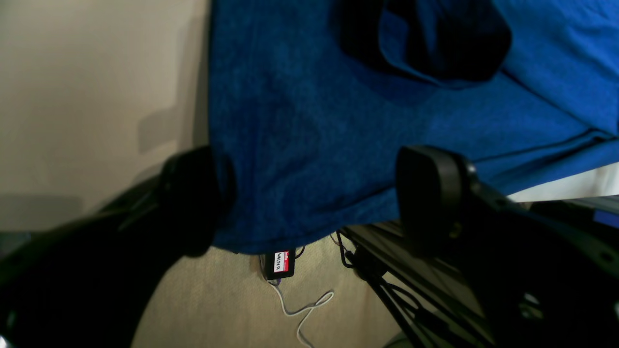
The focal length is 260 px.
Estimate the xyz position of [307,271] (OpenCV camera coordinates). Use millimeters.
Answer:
(-28, 374, 1030)

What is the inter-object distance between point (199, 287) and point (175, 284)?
0.075 meters

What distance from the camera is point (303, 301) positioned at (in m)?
1.060

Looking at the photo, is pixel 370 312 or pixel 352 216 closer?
pixel 352 216

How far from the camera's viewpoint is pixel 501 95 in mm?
186

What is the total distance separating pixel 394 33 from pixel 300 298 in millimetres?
1071

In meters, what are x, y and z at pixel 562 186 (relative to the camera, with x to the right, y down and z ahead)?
(0.234, 0.009, 0.245)

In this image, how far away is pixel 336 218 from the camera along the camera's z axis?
0.149 m

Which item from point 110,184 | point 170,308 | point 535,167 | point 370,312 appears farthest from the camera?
point 370,312

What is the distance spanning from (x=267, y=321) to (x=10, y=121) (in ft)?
3.600

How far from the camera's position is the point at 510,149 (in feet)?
0.655

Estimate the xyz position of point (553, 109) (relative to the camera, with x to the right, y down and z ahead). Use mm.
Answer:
(192, -54, 209)

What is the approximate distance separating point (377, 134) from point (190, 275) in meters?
0.891

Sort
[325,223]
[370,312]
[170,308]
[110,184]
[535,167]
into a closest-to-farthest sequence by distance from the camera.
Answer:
[110,184], [325,223], [535,167], [170,308], [370,312]

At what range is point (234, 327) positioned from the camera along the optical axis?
0.960m

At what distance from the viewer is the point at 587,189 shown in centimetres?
26.3

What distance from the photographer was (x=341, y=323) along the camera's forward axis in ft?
3.837

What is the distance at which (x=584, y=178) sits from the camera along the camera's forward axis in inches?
10.11

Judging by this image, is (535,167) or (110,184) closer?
(110,184)

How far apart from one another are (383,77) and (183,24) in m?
0.099

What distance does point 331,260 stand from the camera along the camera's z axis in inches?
41.97

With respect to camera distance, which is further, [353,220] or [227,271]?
[227,271]
